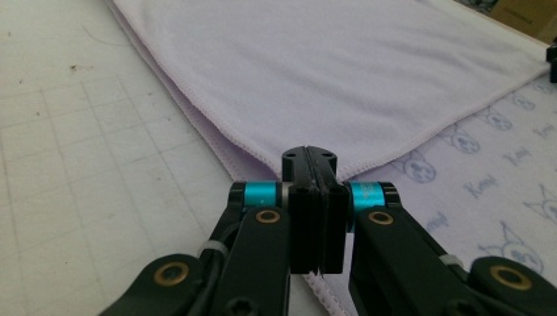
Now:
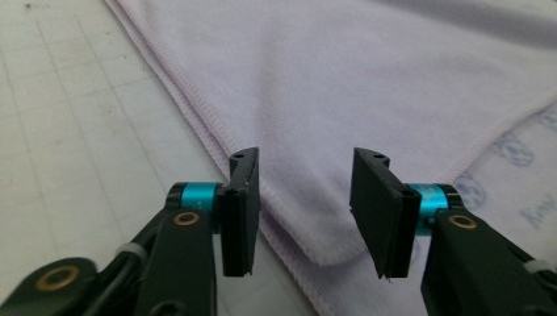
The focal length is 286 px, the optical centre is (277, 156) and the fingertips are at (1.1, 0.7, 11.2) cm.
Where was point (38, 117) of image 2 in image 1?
[89, 187]
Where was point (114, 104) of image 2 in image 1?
[164, 171]
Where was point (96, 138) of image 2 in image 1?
[149, 210]
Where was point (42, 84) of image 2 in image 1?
[91, 150]
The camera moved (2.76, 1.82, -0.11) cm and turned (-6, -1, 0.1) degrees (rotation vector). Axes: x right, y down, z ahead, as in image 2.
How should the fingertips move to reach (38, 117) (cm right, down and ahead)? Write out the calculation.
In image 1: (89, 187)
Lens distortion: small
With the camera's turn undone = (89, 187) rotated by (6, 1, -0.1) degrees = (97, 157)
Shift in x = 97 − 38 = 59 px
Pixels from centre = 97 − 277 = -180 px
Depth = (focal length × move right − pixels from centre × move ahead) / shift = (286 × 2.76 − (-180) × (-0.11)) / 59 = (789.36 − 19.8) / 59 = 769.56 / 59 = 13.0 cm
Right of the camera = (x − centre x) × depth / focal length = (38 − 277) × 13.0 / 286 = -10.9 cm
Down from the camera = (y − centre y) × depth / focal length = (117 − 156) × 13.0 / 286 = -1.8 cm
Offset = (right, down, depth) − fingertips = (-10.9, -1.8, 13.0) − (1.1, 0.7, 11.2) = (-12.0, -2.5, 1.8) cm
Between the fingers? no
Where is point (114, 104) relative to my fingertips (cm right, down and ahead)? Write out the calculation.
In image 1: (164, 171)
Lens distortion: small
With the camera's turn undone = (164, 171) rotated by (6, 1, -0.1) degrees = (170, 141)
Shift in x = 170 − 114 = 56 px
Pixels from centre = 170 − 277 = -107 px
Depth = (focal length × move right − pixels from centre × move ahead) / shift = (286 × 2.76 − (-107) × (-0.11)) / 56 = (789.36 − 11.77) / 56 = 777.59 / 56 = 13.9 cm
Right of the camera = (x − centre x) × depth / focal length = (114 − 277) × 13.9 / 286 = -7.9 cm
Down from the camera = (y − centre y) × depth / focal length = (104 − 156) × 13.9 / 286 = -2.5 cm
Offset = (right, down, depth) − fingertips = (-7.9, -2.5, 13.9) − (1.1, 0.7, 11.2) = (-9.0, -3.2, 2.7) cm
Between the fingers? no
